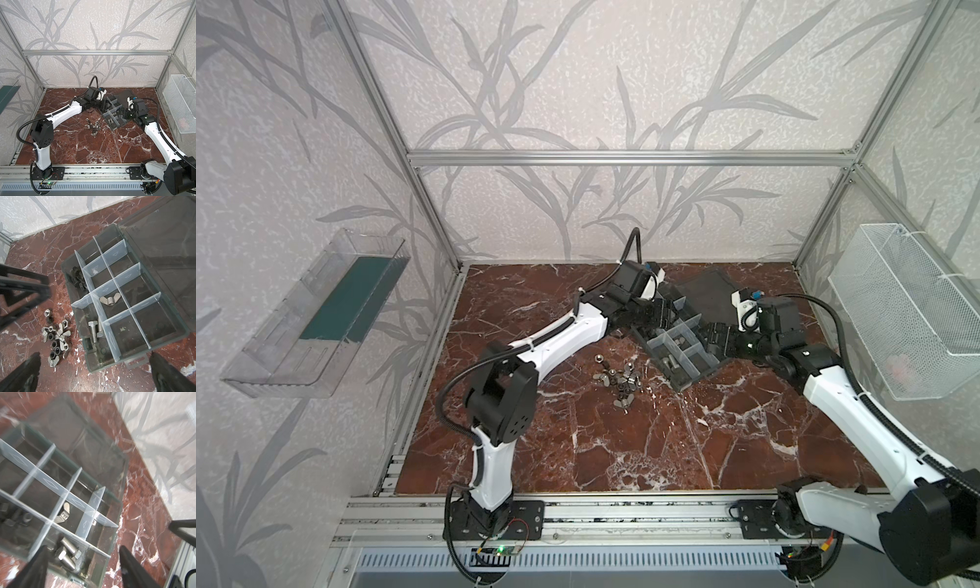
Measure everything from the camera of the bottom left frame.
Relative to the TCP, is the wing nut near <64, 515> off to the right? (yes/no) No.
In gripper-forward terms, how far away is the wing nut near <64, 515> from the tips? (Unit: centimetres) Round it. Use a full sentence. The forward distance from the fingertips along the gripper's axis to the wing nut near <64, 515> is 13 cm.
